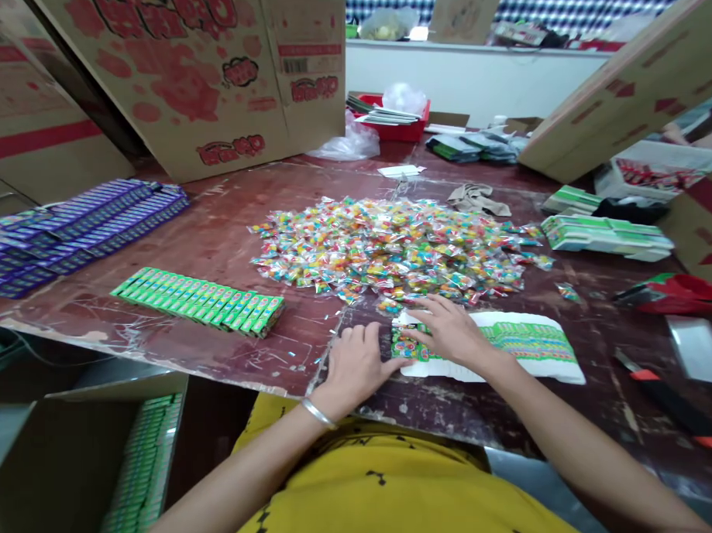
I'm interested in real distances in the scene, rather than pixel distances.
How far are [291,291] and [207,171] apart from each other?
707mm

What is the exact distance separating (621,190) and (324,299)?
3.224 ft

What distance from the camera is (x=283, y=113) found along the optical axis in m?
0.848

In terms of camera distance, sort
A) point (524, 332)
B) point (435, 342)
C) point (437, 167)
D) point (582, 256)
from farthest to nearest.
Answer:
1. point (437, 167)
2. point (582, 256)
3. point (524, 332)
4. point (435, 342)

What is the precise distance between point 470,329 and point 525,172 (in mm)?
1033

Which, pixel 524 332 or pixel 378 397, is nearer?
pixel 378 397

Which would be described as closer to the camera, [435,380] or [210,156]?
[435,380]

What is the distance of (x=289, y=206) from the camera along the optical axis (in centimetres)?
73.0

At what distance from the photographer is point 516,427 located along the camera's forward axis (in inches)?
13.18

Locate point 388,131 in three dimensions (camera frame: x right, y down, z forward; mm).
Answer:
(153, -847, 1144)

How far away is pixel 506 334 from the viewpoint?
0.421m

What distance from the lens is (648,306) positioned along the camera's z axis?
19.19 inches

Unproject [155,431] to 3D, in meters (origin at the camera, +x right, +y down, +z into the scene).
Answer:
(-0.657, 0.717, 0.806)

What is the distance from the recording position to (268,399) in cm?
46.9

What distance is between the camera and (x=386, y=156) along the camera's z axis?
1.068 m

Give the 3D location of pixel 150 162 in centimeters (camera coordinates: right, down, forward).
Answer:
(-79.5, -53.6, 95.8)

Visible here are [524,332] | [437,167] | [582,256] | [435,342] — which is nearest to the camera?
[435,342]

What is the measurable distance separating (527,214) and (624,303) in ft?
1.331

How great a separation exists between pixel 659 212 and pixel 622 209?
0.384 ft

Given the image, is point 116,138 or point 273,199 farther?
point 116,138

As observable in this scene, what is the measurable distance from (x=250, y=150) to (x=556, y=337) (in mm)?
1122

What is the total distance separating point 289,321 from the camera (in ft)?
1.483

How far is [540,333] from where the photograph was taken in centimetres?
43.0
